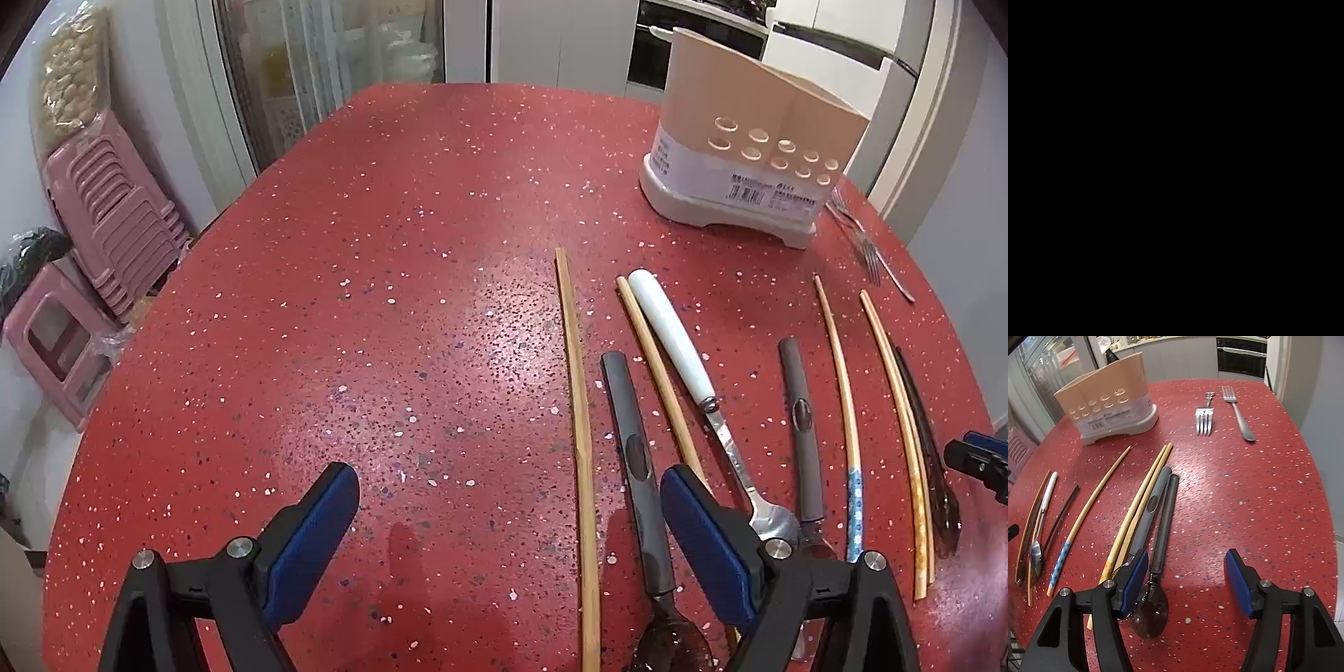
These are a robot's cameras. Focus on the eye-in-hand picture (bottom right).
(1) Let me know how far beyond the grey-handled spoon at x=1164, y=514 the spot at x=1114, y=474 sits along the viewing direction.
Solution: 4.9 centimeters
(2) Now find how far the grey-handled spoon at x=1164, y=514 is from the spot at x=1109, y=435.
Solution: 19.8 centimeters
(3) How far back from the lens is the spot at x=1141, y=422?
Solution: 22.7 centimeters
